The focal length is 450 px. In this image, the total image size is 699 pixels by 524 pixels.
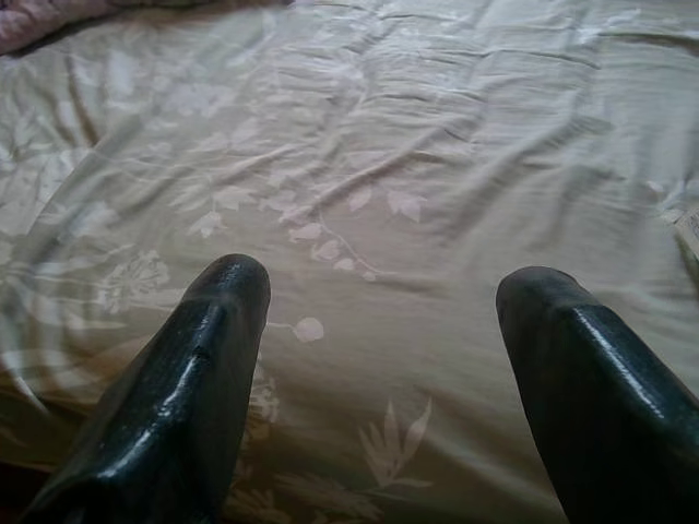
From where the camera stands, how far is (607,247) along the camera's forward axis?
0.37m

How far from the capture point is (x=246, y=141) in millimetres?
452

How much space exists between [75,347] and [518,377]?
33.4 centimetres

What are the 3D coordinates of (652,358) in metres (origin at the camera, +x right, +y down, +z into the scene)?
(0.044, 0.014, 0.063)

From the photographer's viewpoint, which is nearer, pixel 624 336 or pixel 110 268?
pixel 624 336

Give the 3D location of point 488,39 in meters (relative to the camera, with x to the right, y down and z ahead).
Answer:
(0.188, -0.301, 0.596)

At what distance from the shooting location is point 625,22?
623 mm

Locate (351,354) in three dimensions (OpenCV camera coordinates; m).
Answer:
(0.000, 0.066, 0.309)

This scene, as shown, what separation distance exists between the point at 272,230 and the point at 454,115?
25.1cm

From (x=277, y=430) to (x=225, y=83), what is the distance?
406mm

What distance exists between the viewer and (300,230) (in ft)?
1.24

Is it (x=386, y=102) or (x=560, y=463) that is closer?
(x=560, y=463)

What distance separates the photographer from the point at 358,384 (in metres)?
0.30

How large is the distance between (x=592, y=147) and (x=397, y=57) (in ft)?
0.87

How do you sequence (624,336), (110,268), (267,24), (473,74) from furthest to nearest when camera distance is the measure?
(267,24)
(473,74)
(110,268)
(624,336)

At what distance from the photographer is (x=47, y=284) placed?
1.131 feet

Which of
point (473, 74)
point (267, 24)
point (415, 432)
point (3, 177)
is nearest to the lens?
point (415, 432)

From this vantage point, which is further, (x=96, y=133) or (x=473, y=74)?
(x=473, y=74)

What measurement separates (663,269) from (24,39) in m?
0.75

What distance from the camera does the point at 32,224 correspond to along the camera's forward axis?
377 mm

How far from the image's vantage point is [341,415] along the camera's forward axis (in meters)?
0.29

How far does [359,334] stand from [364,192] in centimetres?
14.6

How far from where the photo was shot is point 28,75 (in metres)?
0.52
